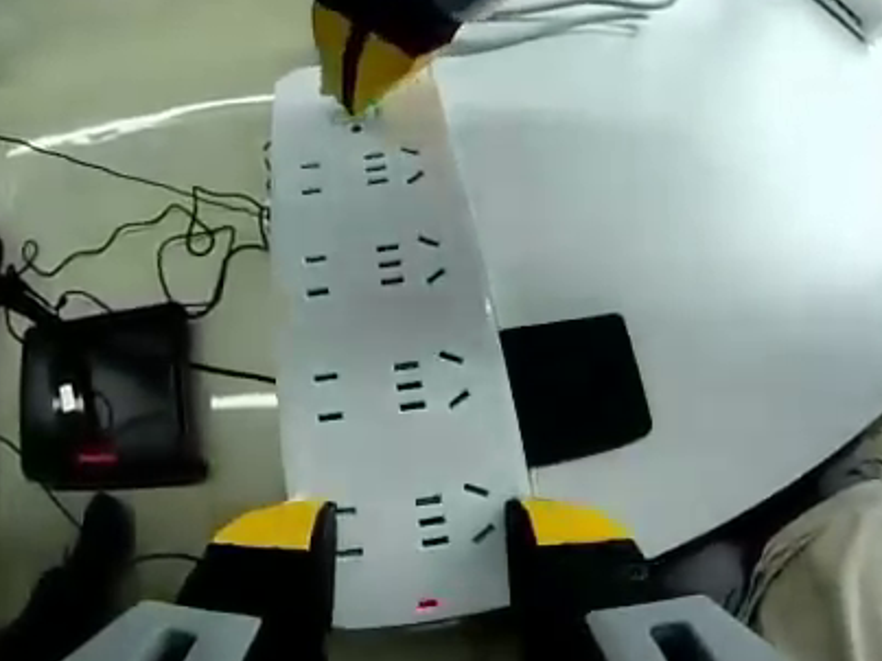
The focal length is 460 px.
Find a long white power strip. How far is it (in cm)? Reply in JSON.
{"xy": [392, 344], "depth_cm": 14.4}
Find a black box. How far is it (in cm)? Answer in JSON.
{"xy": [110, 401], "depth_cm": 76.1}
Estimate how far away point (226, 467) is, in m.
0.81
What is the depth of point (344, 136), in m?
0.18
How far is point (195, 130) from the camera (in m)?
1.13
